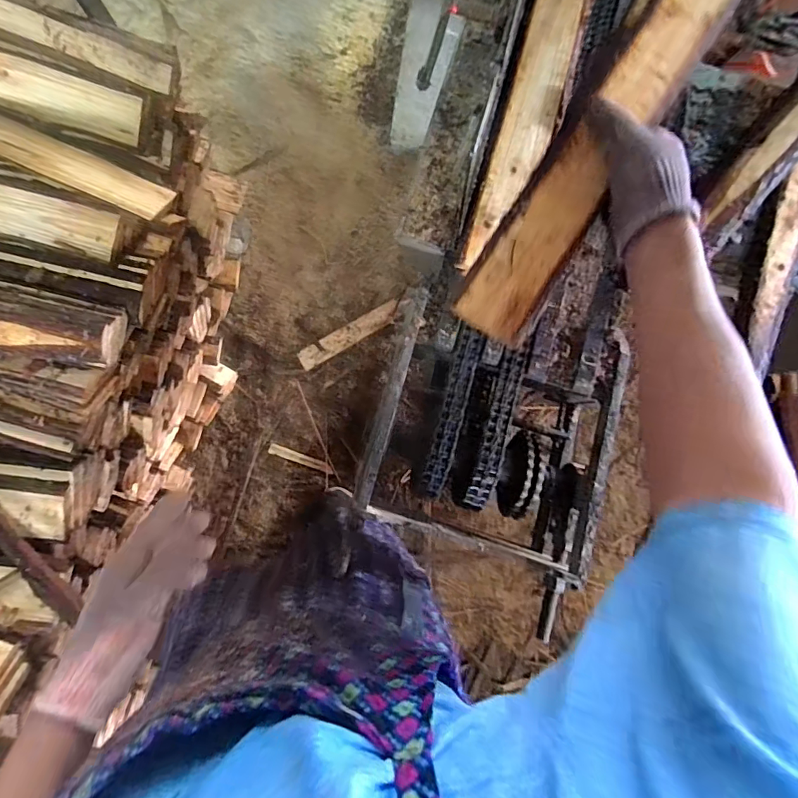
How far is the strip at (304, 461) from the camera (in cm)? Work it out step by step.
Edge pixels: (268, 447), (333, 471)
Physical size ≈ 20.1 cm
Apparent size = √((333 - 268)² + (471 - 447)²) = 69 px
Focal length ≈ 470 px
Distance = focal length × physical size / apparent size = 470 × 20.1 / 69 = 136.9 cm
